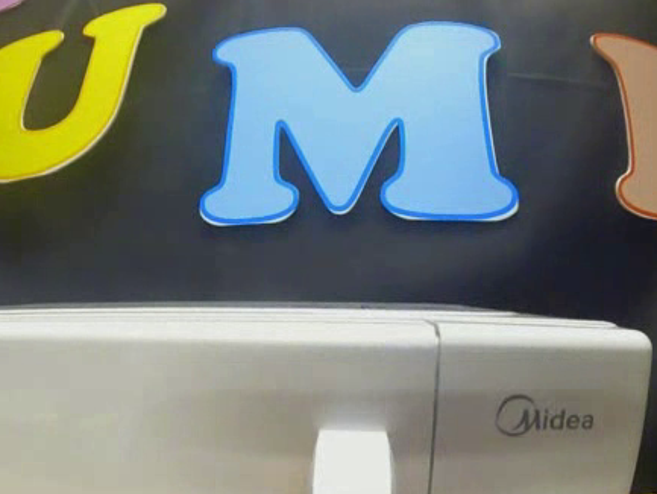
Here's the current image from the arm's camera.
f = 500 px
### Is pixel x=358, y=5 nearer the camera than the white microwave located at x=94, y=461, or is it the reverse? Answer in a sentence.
The closer one is the white microwave located at x=94, y=461.

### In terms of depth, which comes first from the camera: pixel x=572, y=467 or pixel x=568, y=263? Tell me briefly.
Pixel x=572, y=467.

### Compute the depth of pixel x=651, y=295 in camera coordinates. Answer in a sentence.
The depth is 0.459 m.

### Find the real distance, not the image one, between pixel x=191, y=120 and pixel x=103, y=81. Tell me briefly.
approx 0.164 m

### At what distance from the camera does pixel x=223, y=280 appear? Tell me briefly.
Somewhere near 0.510 m.

